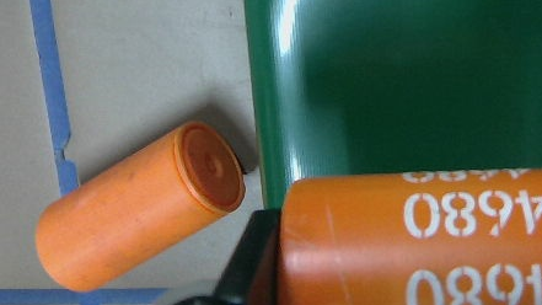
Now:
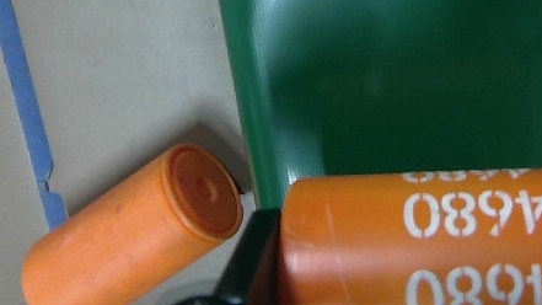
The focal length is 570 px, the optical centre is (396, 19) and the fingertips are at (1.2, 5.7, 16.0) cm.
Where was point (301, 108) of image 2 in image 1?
[310, 94]
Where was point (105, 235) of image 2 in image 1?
[116, 200]
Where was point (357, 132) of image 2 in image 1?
[360, 120]
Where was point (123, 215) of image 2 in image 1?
[135, 182]
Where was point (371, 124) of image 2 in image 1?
[374, 113]
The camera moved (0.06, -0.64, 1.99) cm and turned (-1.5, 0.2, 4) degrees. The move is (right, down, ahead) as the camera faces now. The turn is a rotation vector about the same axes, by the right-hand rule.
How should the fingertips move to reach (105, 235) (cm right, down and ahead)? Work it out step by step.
Match in image 1: (116, 200)
Lens distortion: small
With the camera's turn undone = (116, 200) rotated by (1.5, -0.2, -4) degrees = (129, 203)
Disparity in y = 203 − 235 = -32 px
Pixels from centre = 203 − 19 = 184 px
Depth = (focal length × move down − pixels from centre × move ahead) ÷ disparity = (570 × (-0.64) − 184 × 1.99) ÷ (-32) = (-364.8 − 366.16) ÷ (-32) = -730.96 ÷ (-32) = 22.8 cm
Right of the camera = (x − centre x) × depth ÷ focal length = (105 − 396) × 22.8 ÷ 570 = -11.6 cm
Down from the camera = (y − centre y) × depth ÷ focal length = (235 − 19) × 22.8 ÷ 570 = 8.6 cm
Offset = (right, down, depth) − fingertips = (-11.6, 8.6, 22.8) − (1.2, 5.7, 16.0) = (-12.8, 2.9, 6.8) cm
Between the fingers? no
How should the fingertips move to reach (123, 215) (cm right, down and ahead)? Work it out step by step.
Match in image 1: (135, 182)
Lens distortion: small
With the camera's turn undone = (135, 182) rotated by (1.5, -0.2, -4) degrees = (146, 184)
Disparity in y = 184 − 215 = -31 px
Pixels from centre = 184 − 19 = 165 px
Depth = (focal length × move down − pixels from centre × move ahead) ÷ disparity = (570 × (-0.64) − 165 × 1.99) ÷ (-31) = (-364.8 − 328.35) ÷ (-31) = -693.15 ÷ (-31) = 22.4 cm
Right of the camera = (x − centre x) × depth ÷ focal length = (123 − 396) × 22.4 ÷ 570 = -10.7 cm
Down from the camera = (y − centre y) × depth ÷ focal length = (215 − 19) × 22.4 ÷ 570 = 7.7 cm
Offset = (right, down, depth) − fingertips = (-10.7, 7.7, 22.4) − (1.2, 5.7, 16.0) = (-11.9, 2.0, 6.4) cm
Between the fingers? no
